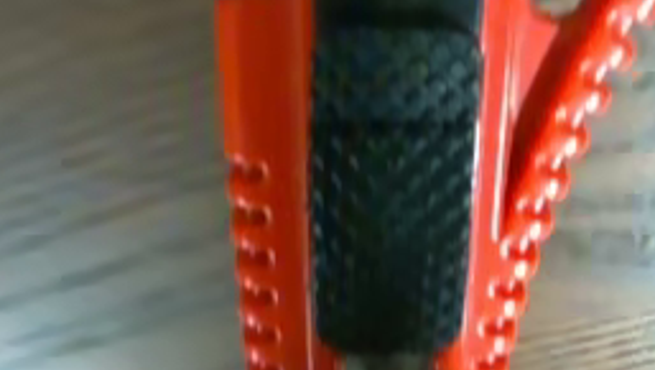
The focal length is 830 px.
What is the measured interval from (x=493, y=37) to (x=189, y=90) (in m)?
0.034

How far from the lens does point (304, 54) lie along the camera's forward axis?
0.238 ft

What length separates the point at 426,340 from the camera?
0.077 metres

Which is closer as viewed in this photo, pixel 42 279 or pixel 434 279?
pixel 434 279

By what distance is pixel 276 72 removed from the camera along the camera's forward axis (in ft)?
0.243

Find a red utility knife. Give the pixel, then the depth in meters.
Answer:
[426, 179], 0.072 meters

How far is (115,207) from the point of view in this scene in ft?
0.320

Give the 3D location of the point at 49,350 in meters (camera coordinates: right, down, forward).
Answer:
(-0.035, 0.021, 0.108)

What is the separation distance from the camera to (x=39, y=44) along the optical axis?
90 millimetres

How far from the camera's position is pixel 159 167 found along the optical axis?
3.71 inches

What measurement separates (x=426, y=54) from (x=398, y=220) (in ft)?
0.049

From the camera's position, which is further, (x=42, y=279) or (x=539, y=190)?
(x=42, y=279)

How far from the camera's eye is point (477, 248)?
0.077 metres

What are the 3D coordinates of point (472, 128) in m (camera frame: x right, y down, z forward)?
(0.013, -0.005, 0.072)

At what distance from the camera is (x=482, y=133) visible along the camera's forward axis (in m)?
0.074

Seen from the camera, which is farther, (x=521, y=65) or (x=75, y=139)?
(x=75, y=139)

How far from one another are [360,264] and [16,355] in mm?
57

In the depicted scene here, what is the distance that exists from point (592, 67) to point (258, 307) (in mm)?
39
